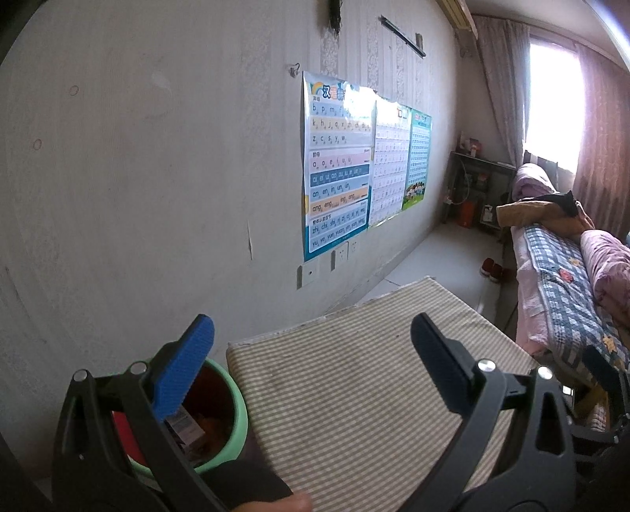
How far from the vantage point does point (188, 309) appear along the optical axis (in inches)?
20.74

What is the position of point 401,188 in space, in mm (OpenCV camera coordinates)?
(468, -321, 1215)

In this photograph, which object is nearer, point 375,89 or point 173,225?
point 173,225

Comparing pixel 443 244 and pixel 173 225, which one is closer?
pixel 173 225

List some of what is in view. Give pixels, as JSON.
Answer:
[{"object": "green-rimmed bin", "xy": [232, 429]}]

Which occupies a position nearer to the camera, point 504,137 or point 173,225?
point 173,225

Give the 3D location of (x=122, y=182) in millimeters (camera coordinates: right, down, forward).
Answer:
(-348, -119, 327)

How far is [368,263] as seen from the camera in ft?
3.914

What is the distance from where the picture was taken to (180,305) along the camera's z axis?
0.507 metres

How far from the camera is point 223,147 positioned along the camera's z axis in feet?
1.523

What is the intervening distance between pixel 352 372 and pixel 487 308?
3.931 ft

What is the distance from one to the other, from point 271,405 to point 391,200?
108.6cm

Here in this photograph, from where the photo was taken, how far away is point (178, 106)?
35.2 centimetres

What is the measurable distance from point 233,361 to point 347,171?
691mm

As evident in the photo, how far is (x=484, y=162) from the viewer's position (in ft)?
6.256

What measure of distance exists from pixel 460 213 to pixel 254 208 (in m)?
2.278

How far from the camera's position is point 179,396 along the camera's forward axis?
0.070 metres

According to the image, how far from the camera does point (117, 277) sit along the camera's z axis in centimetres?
36.8
